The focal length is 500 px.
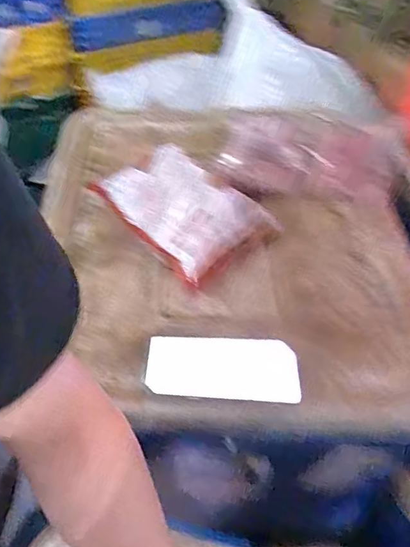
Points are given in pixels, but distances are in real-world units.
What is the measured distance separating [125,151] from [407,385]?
57.3cm

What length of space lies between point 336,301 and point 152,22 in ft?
5.146

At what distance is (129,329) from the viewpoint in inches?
23.83

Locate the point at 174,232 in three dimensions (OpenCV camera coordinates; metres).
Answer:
(-0.044, -0.052, 0.670)

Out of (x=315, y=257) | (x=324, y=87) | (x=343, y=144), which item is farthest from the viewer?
(x=324, y=87)

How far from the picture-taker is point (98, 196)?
730 mm

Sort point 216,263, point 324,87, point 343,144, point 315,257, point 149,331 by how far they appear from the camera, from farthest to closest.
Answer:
point 324,87, point 343,144, point 315,257, point 216,263, point 149,331

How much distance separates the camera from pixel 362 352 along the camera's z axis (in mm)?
622

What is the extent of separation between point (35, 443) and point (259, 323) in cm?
35.8

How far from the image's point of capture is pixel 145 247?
68.7 centimetres

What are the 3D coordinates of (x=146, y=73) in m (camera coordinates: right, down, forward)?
(-0.198, -0.632, 1.631)

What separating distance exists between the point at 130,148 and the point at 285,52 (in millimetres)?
768

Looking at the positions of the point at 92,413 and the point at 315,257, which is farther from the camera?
the point at 315,257

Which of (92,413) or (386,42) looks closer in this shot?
(92,413)

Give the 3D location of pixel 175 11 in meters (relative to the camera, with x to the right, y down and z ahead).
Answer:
(-0.116, -0.901, 1.793)

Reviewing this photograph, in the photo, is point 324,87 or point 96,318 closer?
point 96,318

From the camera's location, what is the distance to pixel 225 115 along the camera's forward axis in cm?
94.5

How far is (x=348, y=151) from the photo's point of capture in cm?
82.3

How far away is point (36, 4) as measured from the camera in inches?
72.93

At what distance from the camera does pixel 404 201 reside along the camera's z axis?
81.1 centimetres

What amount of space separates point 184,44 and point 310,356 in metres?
1.515

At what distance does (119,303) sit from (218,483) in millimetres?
266

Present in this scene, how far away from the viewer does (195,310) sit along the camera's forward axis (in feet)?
2.091
